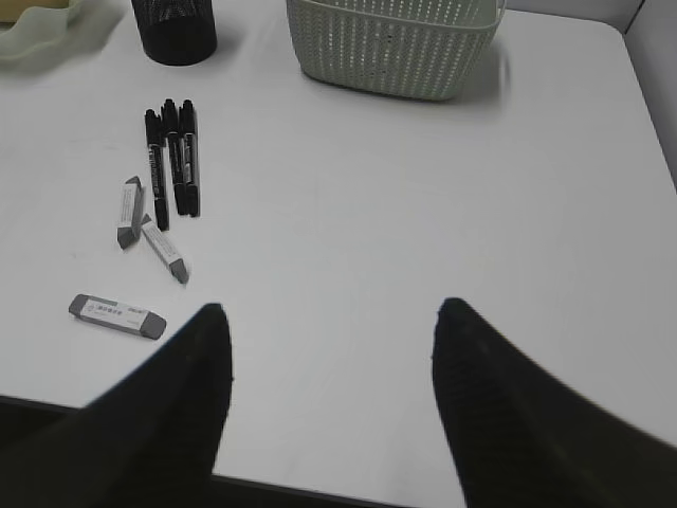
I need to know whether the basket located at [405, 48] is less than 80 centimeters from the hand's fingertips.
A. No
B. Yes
B. Yes
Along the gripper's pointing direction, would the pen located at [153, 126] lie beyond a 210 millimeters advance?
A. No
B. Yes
B. Yes
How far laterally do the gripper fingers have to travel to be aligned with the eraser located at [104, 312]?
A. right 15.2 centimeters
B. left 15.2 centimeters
B. left 15.2 centimeters
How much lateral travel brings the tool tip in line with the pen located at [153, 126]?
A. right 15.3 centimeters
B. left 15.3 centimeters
B. left 15.3 centimeters
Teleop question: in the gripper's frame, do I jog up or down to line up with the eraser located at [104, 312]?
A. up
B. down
B. down
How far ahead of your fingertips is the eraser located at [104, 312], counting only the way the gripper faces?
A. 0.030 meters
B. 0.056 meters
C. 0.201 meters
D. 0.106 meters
C. 0.201 meters
